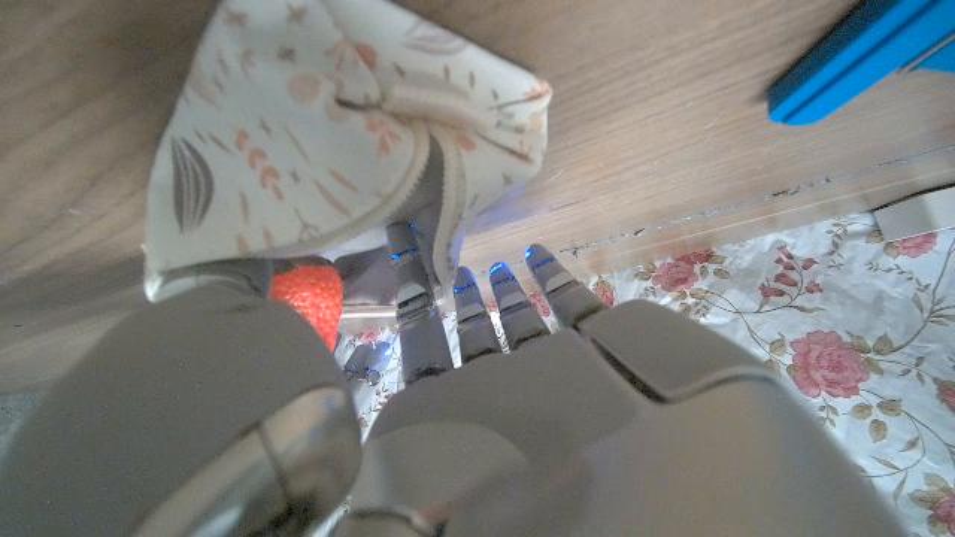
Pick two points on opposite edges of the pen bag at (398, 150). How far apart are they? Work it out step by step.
Physical size: about 9.9 cm
Edge pixels: (158, 150), (545, 150)
Size in pixels = 545 - 158 = 387 px
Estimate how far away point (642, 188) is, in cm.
20.8
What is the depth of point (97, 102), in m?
0.08
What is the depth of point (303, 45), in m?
0.07
